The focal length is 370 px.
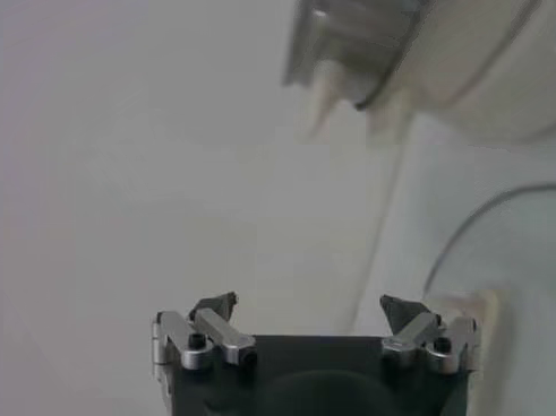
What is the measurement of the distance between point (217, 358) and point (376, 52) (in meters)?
0.208

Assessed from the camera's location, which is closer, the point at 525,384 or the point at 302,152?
the point at 525,384

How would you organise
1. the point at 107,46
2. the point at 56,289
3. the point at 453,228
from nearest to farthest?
the point at 453,228 < the point at 107,46 < the point at 56,289

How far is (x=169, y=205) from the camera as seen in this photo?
2.035 ft

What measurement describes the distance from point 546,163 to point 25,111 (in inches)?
26.75

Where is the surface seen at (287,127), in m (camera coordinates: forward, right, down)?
(0.602, 0.016, -0.130)

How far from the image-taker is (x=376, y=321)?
54.2 cm

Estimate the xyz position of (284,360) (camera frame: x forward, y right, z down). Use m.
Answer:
(0.152, 0.003, 0.062)

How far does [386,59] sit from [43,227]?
604 millimetres

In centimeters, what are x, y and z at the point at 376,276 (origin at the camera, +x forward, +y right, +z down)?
(58.9, 15.8, 10.9)

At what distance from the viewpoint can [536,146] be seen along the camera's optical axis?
0.299 m

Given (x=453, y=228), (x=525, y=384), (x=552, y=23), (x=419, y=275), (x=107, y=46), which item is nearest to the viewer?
(x=552, y=23)

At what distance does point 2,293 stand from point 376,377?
2.338ft

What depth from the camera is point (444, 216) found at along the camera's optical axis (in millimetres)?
419

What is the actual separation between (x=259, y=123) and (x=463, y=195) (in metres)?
0.333

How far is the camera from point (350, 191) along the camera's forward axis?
616 millimetres

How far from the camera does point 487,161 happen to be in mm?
364

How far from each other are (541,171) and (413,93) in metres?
0.126

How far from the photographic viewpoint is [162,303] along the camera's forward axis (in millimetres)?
643

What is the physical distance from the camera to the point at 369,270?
24.70 inches

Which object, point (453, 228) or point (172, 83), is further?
point (172, 83)

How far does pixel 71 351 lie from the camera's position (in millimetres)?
655

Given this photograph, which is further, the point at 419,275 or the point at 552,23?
the point at 419,275
